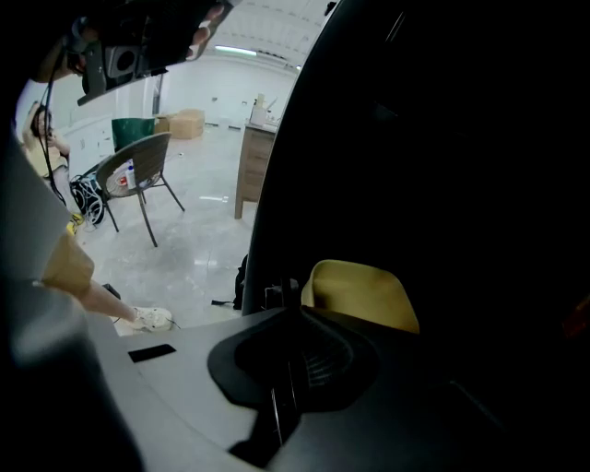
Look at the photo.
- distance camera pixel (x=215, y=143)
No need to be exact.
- about 100 inches
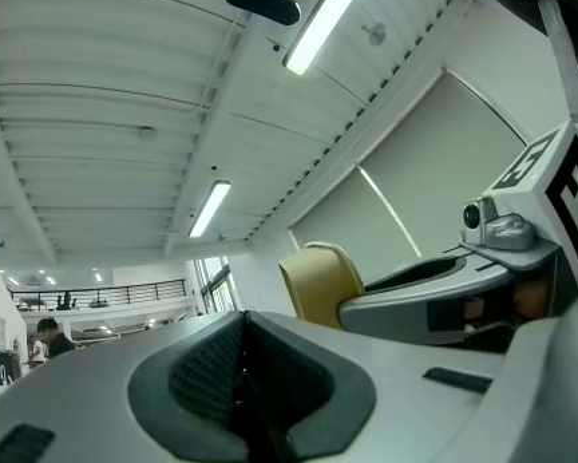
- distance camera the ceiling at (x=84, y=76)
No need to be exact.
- about 36 inches
